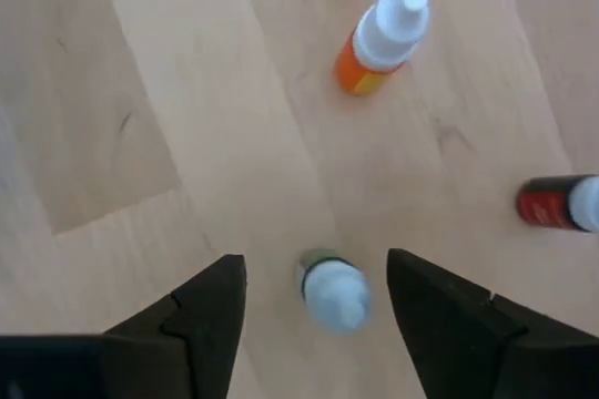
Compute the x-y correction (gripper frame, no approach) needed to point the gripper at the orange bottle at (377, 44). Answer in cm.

Right 1.5 cm / up 6.2 cm

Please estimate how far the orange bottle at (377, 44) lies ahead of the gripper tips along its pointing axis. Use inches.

0.5 in

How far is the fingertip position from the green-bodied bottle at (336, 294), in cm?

1.5 cm

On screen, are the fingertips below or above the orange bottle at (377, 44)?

Below

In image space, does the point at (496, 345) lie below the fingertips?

Yes

